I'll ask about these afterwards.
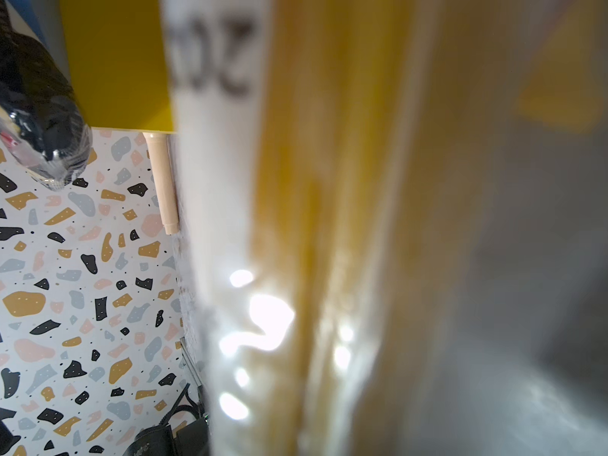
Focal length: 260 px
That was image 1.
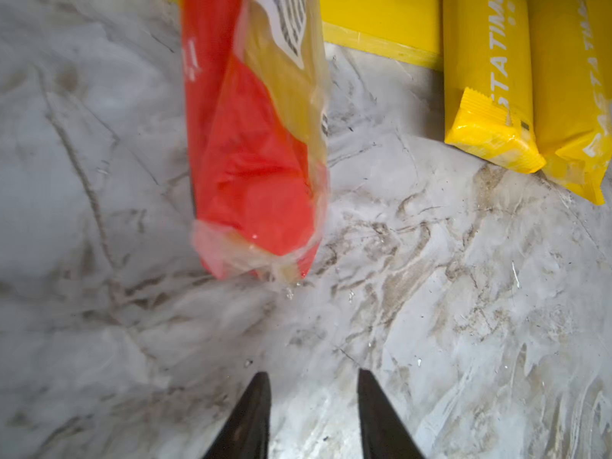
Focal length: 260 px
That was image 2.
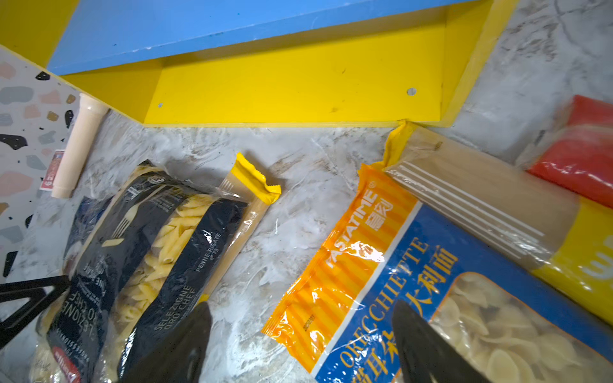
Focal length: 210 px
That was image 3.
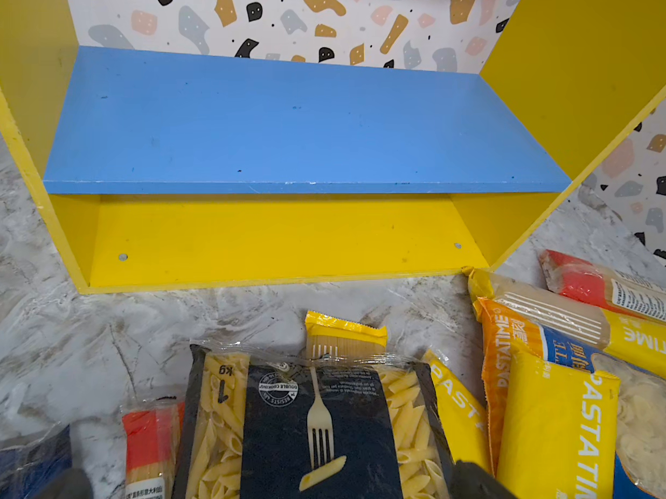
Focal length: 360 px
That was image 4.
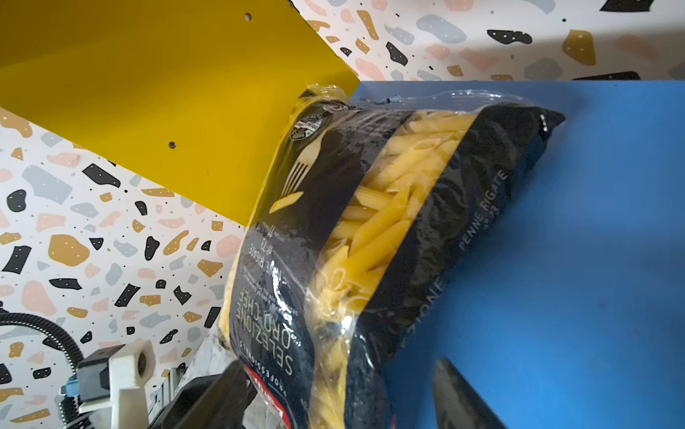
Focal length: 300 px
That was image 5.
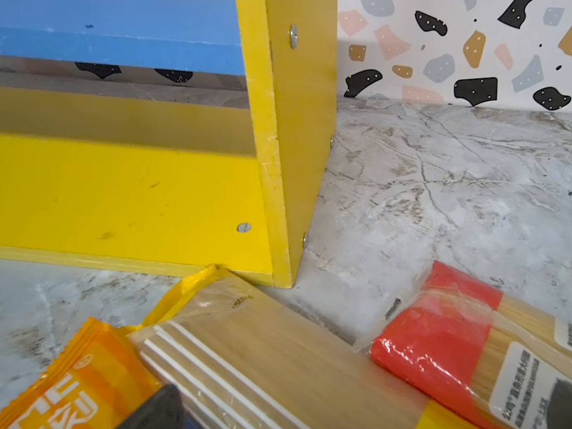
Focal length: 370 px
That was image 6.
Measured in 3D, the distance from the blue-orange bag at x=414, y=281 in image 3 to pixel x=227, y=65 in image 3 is forty centimetres.
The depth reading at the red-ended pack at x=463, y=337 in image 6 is seventeen centimetres.
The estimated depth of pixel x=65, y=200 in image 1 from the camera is fifty-seven centimetres.
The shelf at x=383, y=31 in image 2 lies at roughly eighteen centimetres from the camera.
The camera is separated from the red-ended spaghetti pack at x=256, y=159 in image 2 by seven centimetres.
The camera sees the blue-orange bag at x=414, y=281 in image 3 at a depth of seventeen centimetres.
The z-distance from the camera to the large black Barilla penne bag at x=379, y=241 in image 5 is fourteen centimetres.
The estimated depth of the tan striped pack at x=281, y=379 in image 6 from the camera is seventeen centimetres.
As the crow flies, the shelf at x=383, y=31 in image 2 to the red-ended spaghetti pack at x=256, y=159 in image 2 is seventeen centimetres.
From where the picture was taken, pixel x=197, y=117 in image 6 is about thirty-nine centimetres away.
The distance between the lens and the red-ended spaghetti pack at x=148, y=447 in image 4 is twenty-three centimetres.
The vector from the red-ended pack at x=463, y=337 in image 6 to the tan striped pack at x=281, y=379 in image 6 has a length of nine centimetres.
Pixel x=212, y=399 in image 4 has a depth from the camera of twenty-five centimetres.
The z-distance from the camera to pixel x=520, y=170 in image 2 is nineteen centimetres.
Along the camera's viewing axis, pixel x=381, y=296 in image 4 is forty-five centimetres out.
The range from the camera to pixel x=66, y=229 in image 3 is forty-three centimetres.
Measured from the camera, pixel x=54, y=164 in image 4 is twenty-six centimetres away.
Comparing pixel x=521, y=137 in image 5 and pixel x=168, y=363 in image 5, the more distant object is pixel x=168, y=363 in image 5.
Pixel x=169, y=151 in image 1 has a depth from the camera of fifty centimetres.
